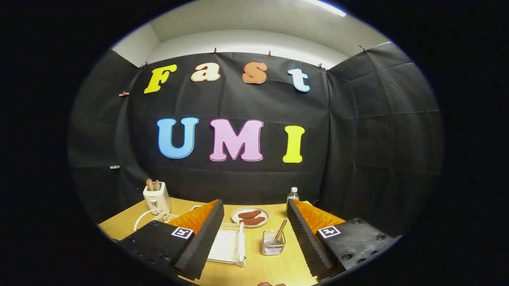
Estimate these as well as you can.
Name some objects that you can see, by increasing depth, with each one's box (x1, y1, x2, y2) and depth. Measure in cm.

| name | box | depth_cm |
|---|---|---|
| white toaster | [143, 182, 171, 215] | 46.2 |
| brown sausage | [240, 217, 265, 225] | 53.2 |
| white plate | [231, 207, 270, 228] | 57.4 |
| colorful letter cutout | [157, 117, 199, 158] | 71.9 |
| colorful letter cutout | [191, 62, 221, 82] | 76.8 |
| colorful letter cutout | [210, 119, 263, 161] | 83.3 |
| colorful letter cutout | [242, 62, 268, 84] | 83.5 |
| colorful letter cutout | [283, 126, 305, 163] | 89.7 |
| colorful letter cutout | [288, 69, 310, 92] | 90.4 |

